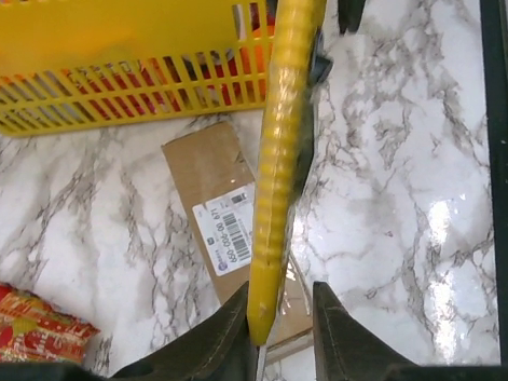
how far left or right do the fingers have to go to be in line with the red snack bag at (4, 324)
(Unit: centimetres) left: 26.6 cm
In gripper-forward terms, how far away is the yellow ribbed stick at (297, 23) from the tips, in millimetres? around 19 mm
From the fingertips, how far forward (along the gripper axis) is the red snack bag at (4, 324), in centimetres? around 10.3 cm
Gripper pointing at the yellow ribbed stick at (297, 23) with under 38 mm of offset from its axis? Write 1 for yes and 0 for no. 0
